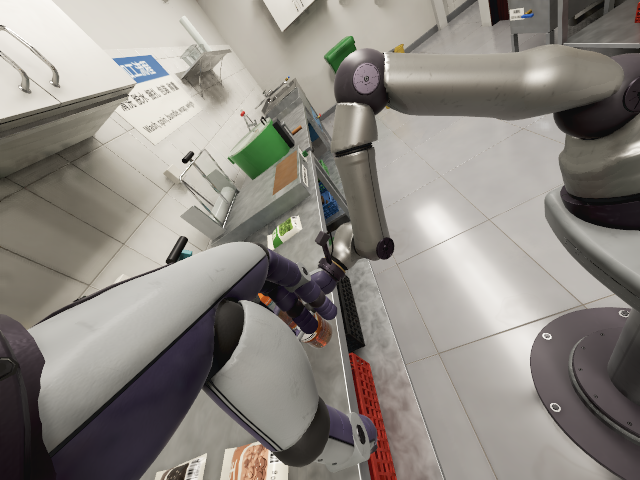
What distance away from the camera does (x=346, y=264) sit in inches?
19.74

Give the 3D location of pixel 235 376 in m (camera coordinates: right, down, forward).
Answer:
(-0.025, 0.041, 0.071)

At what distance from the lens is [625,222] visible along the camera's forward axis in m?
0.38

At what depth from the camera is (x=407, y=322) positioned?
1324 mm

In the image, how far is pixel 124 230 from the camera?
93.9cm

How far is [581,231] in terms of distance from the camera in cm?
42.1

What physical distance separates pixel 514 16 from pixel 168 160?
9.632ft

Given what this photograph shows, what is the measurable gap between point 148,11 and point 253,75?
94.83 inches

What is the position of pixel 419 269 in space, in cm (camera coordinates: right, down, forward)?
(62.8, 18.6, 148.4)

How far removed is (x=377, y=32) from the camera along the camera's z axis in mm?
4031

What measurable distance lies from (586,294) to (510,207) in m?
0.59

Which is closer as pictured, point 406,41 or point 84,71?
point 84,71

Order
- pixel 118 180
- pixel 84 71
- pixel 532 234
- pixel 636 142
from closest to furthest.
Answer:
pixel 636 142, pixel 84 71, pixel 118 180, pixel 532 234

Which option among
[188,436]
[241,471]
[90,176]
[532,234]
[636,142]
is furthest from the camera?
[532,234]

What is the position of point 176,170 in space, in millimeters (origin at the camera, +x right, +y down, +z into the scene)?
(-784, -380, 1284)

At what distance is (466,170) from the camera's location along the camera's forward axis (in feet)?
5.77

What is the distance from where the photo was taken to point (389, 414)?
2.961 feet

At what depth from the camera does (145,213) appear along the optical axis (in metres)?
1.06

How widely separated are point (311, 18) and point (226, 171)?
373.3 cm

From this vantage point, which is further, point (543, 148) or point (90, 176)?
point (543, 148)

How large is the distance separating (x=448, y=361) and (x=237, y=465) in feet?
3.32

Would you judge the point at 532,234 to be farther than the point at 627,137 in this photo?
Yes

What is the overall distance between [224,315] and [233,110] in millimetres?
3086
